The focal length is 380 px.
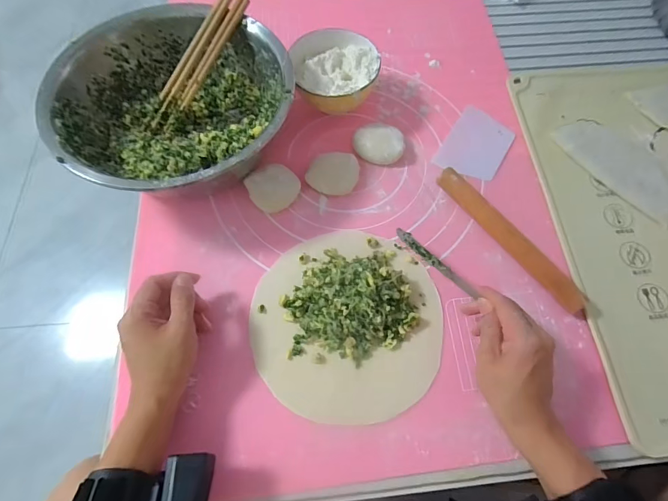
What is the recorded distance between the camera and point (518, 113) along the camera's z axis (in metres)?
0.515

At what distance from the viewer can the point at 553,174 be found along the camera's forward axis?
0.472m

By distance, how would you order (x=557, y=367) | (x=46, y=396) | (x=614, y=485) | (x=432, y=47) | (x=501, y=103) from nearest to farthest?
(x=614, y=485), (x=557, y=367), (x=501, y=103), (x=432, y=47), (x=46, y=396)

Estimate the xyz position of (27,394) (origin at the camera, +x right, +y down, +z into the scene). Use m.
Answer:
(-0.615, 0.289, 0.822)

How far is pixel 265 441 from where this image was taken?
0.368m

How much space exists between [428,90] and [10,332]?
0.958 m

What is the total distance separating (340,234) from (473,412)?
0.772ft

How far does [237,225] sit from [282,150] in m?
0.118

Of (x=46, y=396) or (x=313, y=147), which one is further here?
(x=46, y=396)

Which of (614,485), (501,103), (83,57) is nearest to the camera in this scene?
(614,485)

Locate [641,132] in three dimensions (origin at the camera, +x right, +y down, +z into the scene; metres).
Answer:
(0.411, -0.157, 0.486)

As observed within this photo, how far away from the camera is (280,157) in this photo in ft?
1.632

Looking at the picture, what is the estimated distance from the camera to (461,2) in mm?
609

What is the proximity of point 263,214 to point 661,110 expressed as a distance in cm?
56.7

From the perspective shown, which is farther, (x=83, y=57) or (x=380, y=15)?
(x=380, y=15)

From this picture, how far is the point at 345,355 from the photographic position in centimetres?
39.2

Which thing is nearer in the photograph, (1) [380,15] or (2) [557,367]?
(2) [557,367]

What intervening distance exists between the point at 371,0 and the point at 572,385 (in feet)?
2.100

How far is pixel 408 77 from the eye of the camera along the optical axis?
0.550 m

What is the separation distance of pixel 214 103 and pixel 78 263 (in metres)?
0.649

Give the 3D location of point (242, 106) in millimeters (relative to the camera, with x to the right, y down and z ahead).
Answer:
(-123, -196, 534)

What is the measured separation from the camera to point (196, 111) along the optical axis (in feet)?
1.713

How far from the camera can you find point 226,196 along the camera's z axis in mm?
481
